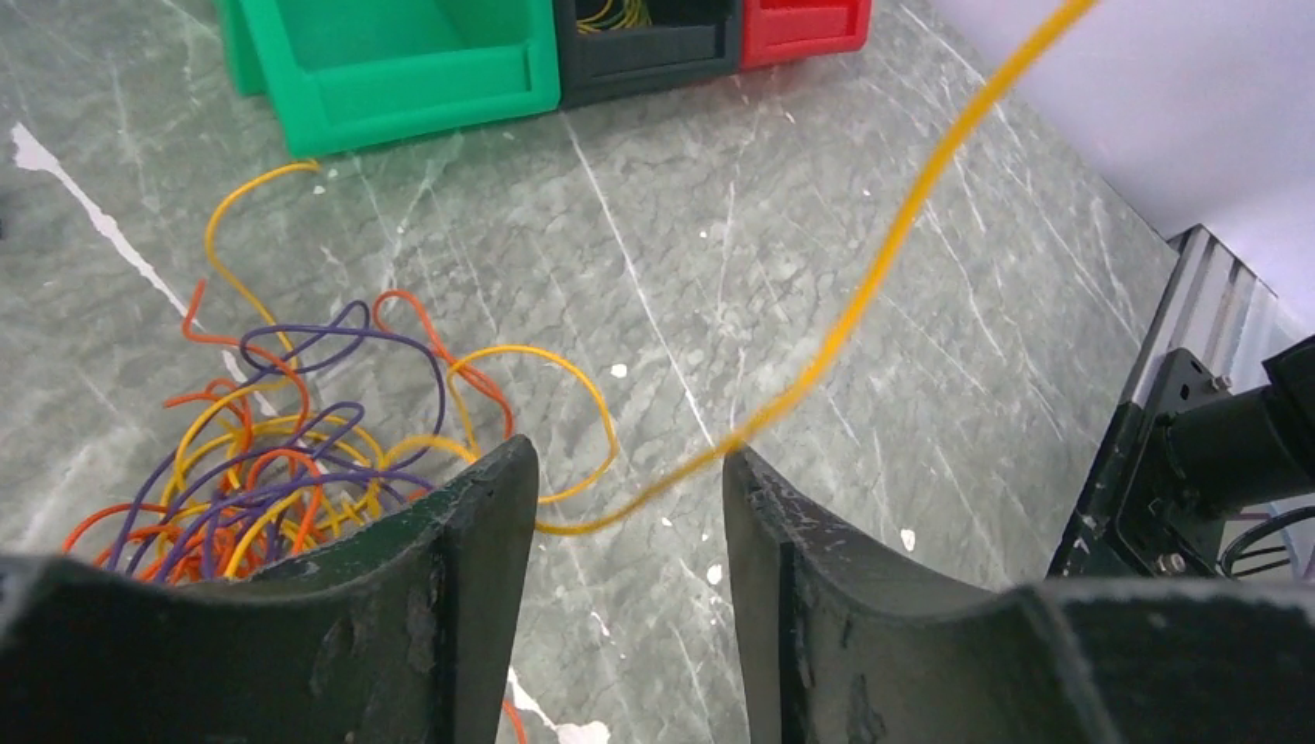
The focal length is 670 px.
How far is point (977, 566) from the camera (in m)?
0.328
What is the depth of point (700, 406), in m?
0.304
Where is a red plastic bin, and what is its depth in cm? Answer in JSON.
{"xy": [796, 30], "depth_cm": 39.3}
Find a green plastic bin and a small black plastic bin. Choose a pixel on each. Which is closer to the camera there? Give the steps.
Green plastic bin: at (376, 70), depth: about 25.4 cm
Small black plastic bin: at (622, 62), depth: about 32.6 cm
Compare the depths: 25.4 < 32.6
Answer: green plastic bin
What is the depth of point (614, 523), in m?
0.265
